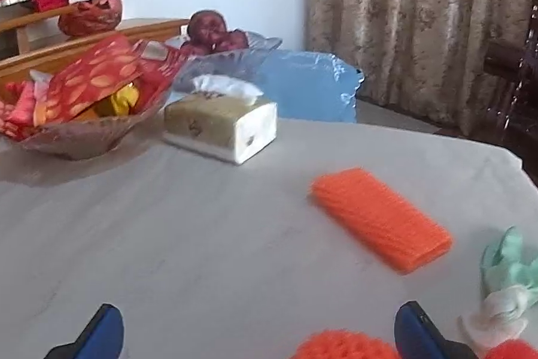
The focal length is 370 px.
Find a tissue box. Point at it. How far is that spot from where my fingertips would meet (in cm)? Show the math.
Where the fingertips would meet: at (258, 299), depth ≈ 13.1 cm
Tissue box: at (223, 126), depth ≈ 39.9 cm
Forward = object depth − fingertip depth = 39.9 − 13.1 = 26.8 cm
Right of the fingertips ≈ -3.9 cm
Down from the fingertips ≈ -12.0 cm
Distance = √(forward² + right² + down²) = √(26.8² + (-3.9)² + (-12.0)²) = 29.6 cm
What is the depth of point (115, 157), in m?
0.438
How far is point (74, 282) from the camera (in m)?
0.258
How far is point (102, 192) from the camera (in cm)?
36.8
